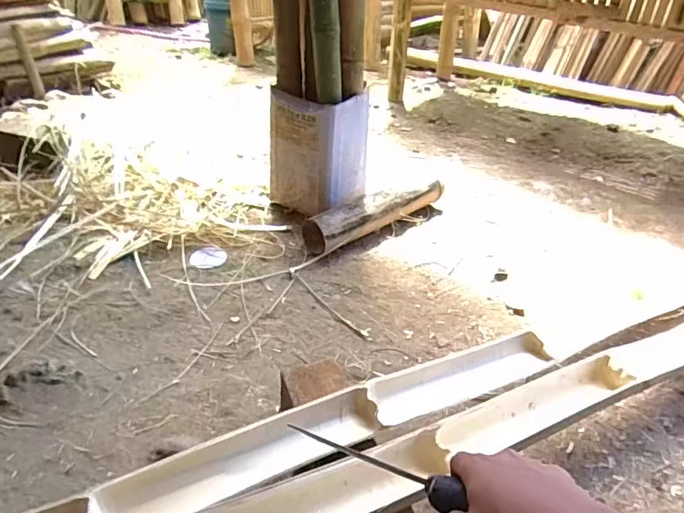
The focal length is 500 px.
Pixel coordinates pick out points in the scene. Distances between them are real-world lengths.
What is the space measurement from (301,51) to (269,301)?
26.01 inches

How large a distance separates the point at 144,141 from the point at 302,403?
3.996 feet

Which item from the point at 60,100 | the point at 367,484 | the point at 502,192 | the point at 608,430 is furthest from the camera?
the point at 60,100

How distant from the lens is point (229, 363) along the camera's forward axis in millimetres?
1015

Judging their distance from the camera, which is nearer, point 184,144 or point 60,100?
point 184,144

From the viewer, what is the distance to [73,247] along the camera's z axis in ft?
4.20

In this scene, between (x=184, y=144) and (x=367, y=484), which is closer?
(x=367, y=484)

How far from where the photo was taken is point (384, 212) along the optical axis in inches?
54.32

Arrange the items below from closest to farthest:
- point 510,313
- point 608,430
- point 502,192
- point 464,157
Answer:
point 608,430 → point 510,313 → point 502,192 → point 464,157

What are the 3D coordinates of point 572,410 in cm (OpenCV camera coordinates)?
(38.7, 25.8, 82.8)

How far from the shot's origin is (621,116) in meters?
2.29

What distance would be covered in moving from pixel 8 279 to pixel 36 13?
5.008 feet

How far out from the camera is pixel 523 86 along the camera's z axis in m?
2.67

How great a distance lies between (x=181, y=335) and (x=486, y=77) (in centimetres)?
227.6

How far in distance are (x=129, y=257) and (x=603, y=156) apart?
6.038 ft

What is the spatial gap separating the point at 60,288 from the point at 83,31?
172.8 centimetres

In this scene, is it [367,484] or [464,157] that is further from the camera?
[464,157]

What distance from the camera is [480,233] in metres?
1.46

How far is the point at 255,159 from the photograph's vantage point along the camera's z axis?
167.2cm

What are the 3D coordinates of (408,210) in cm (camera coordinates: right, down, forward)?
(19.7, -13.4, 146.9)

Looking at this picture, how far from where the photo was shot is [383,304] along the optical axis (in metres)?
1.16

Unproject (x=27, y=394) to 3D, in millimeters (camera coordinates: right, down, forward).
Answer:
(-563, 247, 900)

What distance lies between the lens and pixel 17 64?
210.8 centimetres
